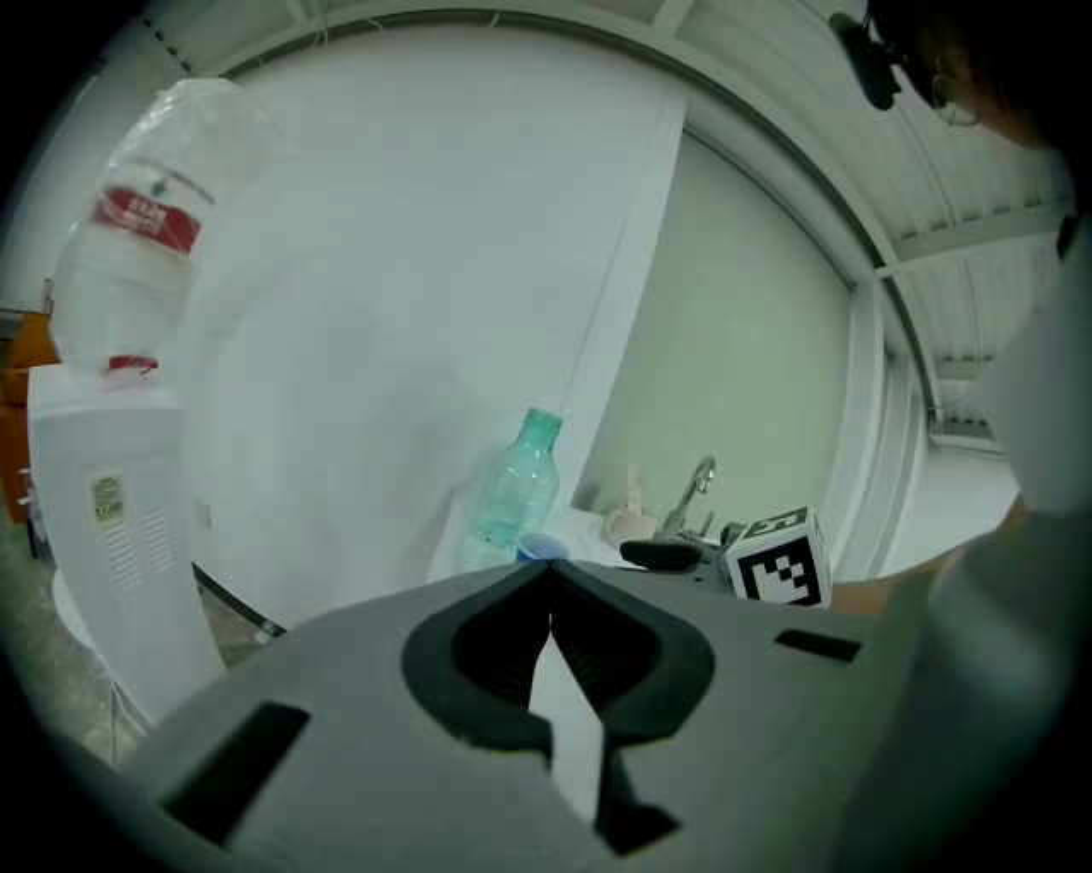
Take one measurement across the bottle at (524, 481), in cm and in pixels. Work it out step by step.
Physical size ~ 11.8 cm
Edge pixels: (489, 467), (554, 493)
Apparent size = sqrt((554 - 489)**2 + (493 - 467)**2) = 70 px
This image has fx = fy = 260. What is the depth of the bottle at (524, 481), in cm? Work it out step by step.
Distance from the camera = focal length * physical size / apparent size = 260 * 11.8 / 70 = 43.8 cm
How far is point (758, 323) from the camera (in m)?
0.816
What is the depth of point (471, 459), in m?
0.544
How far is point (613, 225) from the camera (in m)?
0.532
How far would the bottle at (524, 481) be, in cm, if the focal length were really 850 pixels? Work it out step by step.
Distance from the camera = focal length * physical size / apparent size = 850 * 11.8 / 70 = 143.3 cm
